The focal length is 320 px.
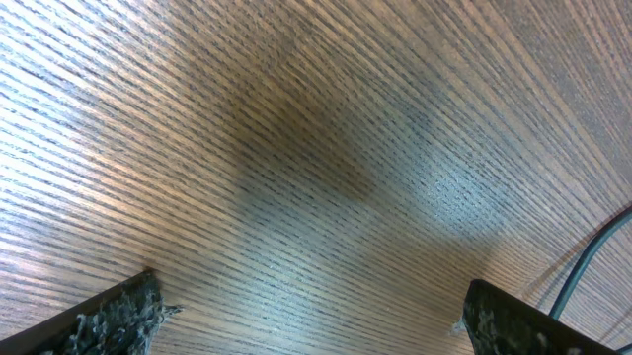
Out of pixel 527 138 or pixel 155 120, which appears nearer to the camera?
pixel 155 120

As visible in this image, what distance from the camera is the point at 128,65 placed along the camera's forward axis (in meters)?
0.068

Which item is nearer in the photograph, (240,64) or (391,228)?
(240,64)

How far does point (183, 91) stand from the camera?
0.241ft

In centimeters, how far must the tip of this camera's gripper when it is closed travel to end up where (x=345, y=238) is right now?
2.2

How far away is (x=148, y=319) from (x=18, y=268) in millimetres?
35

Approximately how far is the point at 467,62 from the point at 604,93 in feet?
0.200

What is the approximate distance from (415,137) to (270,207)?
0.048m

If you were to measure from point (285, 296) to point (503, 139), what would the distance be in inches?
3.66

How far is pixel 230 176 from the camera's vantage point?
0.285ft

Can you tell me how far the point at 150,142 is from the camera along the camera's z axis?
0.077 m

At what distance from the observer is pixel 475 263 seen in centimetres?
13.8

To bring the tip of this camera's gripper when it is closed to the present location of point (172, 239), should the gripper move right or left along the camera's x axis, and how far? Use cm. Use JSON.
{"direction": "left", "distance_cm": 4.0}

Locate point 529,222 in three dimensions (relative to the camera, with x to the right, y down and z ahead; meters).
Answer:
(0.090, 0.018, 0.134)

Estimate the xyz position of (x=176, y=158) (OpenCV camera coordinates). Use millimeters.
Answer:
(-35, -5, 80)

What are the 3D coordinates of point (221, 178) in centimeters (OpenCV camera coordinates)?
(-2.6, 0.0, 8.7)

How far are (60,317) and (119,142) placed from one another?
1.52 inches

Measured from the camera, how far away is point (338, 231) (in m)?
0.107

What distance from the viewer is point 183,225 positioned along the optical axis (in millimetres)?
90

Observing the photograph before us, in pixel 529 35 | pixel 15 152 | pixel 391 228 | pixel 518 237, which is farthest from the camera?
pixel 518 237

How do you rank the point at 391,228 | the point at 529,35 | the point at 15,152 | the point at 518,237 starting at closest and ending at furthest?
the point at 15,152 < the point at 529,35 < the point at 391,228 < the point at 518,237

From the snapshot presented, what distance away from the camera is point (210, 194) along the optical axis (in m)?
0.088

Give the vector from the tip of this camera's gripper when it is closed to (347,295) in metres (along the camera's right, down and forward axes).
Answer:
(0.013, 0.012, 0.029)

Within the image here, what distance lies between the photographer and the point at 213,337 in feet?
0.381

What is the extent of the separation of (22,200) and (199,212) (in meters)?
0.040

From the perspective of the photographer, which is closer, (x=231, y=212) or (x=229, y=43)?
(x=229, y=43)

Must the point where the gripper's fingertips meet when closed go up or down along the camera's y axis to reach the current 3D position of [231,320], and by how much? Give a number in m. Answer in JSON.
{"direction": "down", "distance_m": 0.017}
